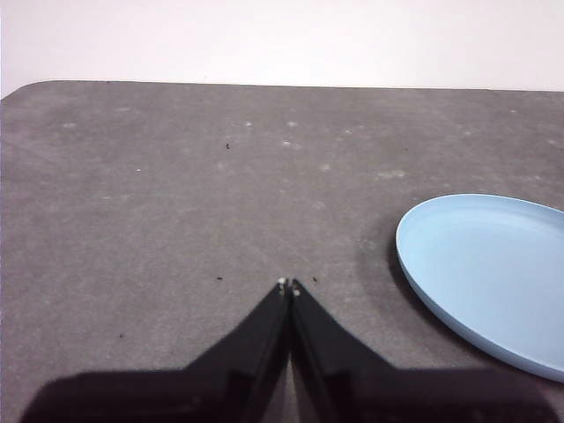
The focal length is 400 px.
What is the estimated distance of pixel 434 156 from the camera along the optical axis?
512mm

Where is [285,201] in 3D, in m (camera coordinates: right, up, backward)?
(-0.003, 0.011, -0.398)

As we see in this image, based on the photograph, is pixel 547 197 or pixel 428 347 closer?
pixel 428 347

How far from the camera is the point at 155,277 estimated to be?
29.7 cm

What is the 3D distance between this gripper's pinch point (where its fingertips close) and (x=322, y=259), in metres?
0.20

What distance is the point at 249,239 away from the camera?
1.124 feet

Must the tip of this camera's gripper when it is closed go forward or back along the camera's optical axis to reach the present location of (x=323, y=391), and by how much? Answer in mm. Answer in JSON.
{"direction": "back", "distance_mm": 60}

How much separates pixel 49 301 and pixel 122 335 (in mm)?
63

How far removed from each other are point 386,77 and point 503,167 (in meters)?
0.33

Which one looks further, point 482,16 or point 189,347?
point 482,16

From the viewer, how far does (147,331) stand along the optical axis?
0.26 metres

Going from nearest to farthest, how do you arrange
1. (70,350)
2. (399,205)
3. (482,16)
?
(70,350) → (399,205) → (482,16)

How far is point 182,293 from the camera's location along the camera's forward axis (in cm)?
28.5

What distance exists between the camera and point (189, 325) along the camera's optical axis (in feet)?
0.86

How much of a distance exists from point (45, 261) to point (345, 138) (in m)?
0.38

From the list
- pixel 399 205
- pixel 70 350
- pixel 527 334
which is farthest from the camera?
pixel 399 205

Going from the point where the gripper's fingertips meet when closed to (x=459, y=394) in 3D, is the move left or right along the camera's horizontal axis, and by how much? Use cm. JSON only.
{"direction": "right", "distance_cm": 2.3}

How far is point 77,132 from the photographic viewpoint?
20.03 inches

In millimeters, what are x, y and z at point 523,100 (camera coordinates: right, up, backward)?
(426, 204, -731)

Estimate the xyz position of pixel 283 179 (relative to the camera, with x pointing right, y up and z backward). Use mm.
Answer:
(-6, 36, -437)

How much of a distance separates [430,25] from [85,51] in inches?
23.14

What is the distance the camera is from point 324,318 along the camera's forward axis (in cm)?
10.2

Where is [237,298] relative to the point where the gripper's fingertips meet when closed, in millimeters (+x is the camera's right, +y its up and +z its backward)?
(-36, -34, -151)

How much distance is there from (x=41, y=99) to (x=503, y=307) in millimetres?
657

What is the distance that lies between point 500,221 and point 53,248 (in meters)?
0.39

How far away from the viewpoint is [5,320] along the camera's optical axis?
25.7 cm

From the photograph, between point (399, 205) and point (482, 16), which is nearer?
point (399, 205)
